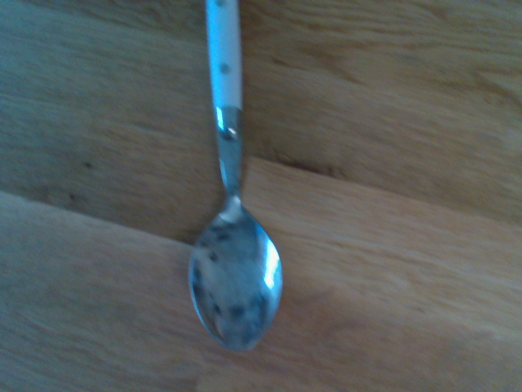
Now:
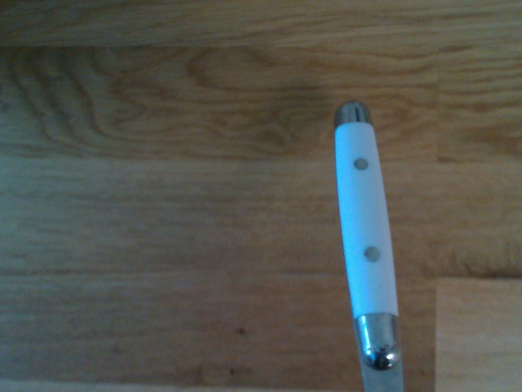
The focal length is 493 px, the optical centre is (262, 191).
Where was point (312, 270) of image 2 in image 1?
[156, 127]
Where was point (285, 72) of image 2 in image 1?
out of view
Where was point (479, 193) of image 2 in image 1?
[301, 95]
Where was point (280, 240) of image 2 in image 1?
[138, 97]
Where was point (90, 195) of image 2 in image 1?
[3, 29]
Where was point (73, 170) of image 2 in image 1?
out of view
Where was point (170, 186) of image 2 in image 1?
[65, 35]
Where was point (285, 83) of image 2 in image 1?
out of view
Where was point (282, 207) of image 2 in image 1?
[146, 72]
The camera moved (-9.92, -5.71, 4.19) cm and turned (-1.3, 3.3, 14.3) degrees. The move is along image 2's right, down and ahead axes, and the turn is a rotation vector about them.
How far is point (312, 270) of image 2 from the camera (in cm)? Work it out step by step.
Match in image 1: (156, 127)
Lens distortion: small
With the camera's turn undone = (156, 127) rotated by (1.3, -3.3, -14.3) degrees = (112, 147)
Disparity in x = 112 - 312 = -200 px
Pixels from centre = 112 - 262 = -150 px
Depth = (focal length * move right - pixels from centre * move ahead) / disparity = (493 * (-9.92) - (-150) * 4.19) / (-200) = (-4890.56 - (-628.5)) / (-200) = -4262.06 / (-200) = 21.3 cm
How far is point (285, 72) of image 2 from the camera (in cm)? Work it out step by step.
Match in image 1: out of view, so can't triangulate
Estimated depth: about 21.7 cm
